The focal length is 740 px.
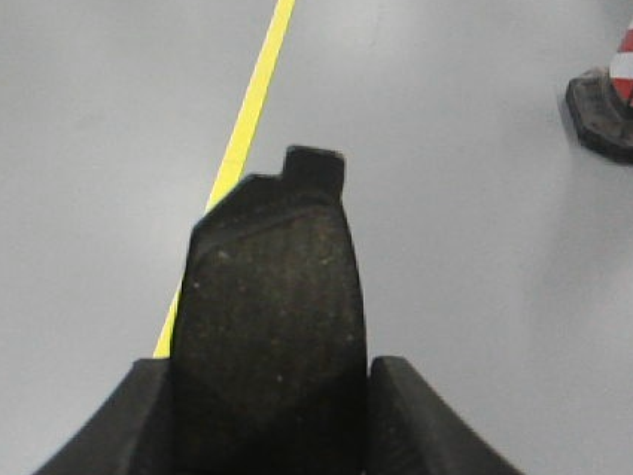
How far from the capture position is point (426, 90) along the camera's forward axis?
6.817 ft

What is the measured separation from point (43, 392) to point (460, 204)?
981mm

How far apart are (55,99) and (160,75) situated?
0.303 m

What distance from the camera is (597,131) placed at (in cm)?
183.8

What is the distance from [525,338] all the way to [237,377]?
1371 millimetres

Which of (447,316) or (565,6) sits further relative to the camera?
(565,6)

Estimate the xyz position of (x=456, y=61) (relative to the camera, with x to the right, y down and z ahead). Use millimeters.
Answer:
(411, -518, 2198)

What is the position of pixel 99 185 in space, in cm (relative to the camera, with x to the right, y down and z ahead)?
(-52.1, -12.5, 173.8)

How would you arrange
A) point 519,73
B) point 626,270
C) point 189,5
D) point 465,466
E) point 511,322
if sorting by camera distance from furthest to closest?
point 189,5
point 519,73
point 626,270
point 511,322
point 465,466

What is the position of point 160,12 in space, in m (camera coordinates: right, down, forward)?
(-0.521, -0.751, 2.426)

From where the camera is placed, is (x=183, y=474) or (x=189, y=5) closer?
(x=183, y=474)

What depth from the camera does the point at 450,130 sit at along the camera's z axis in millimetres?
1932

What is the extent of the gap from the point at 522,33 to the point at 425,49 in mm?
322

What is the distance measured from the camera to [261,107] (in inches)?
78.89

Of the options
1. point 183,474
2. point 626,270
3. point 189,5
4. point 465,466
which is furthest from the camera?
point 189,5

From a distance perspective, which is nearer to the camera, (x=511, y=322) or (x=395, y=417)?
(x=395, y=417)

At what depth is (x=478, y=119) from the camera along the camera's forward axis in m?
1.969

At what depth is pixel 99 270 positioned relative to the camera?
4.996 ft

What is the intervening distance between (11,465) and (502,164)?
127.3cm

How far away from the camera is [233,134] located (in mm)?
1896

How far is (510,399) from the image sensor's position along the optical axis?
132.2cm

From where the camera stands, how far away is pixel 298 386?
0.415ft

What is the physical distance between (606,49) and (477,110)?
0.540 meters
